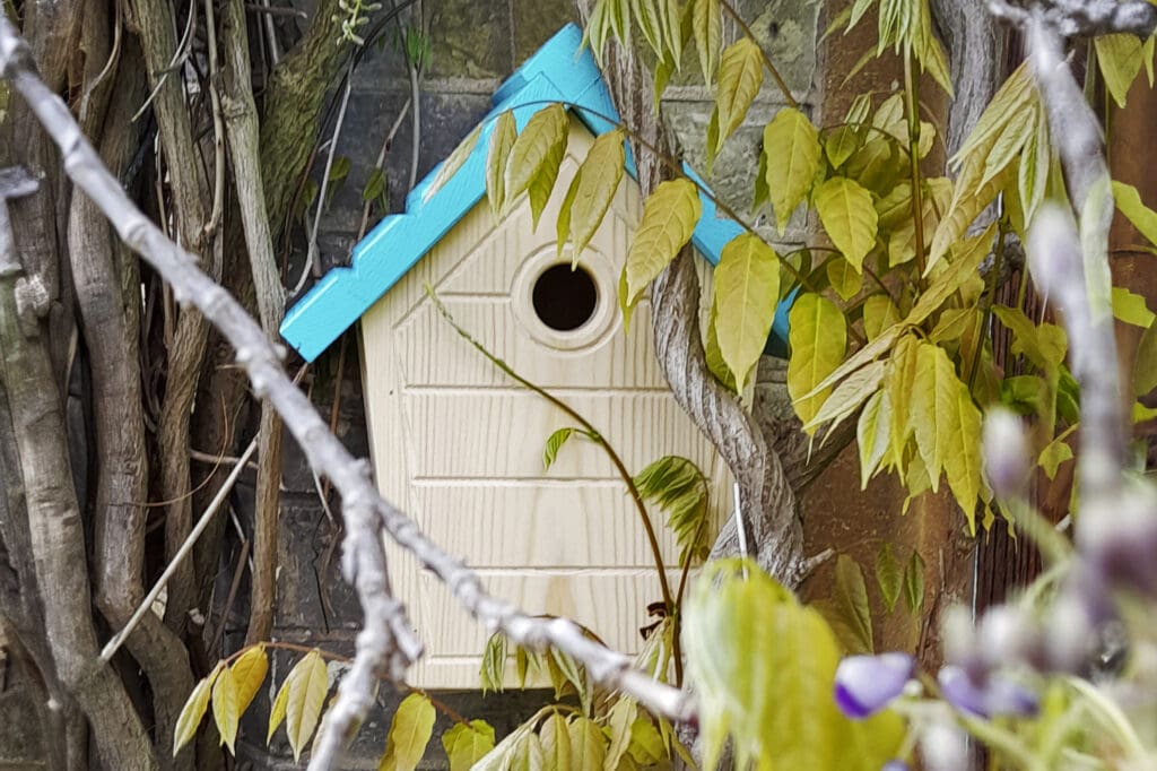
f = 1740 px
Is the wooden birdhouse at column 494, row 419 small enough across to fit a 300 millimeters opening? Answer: yep
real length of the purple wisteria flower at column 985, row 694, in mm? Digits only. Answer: 25
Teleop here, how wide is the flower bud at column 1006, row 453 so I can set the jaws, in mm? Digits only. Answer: 10
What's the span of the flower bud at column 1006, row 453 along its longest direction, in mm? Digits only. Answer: 20
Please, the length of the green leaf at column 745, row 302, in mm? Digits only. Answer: 61
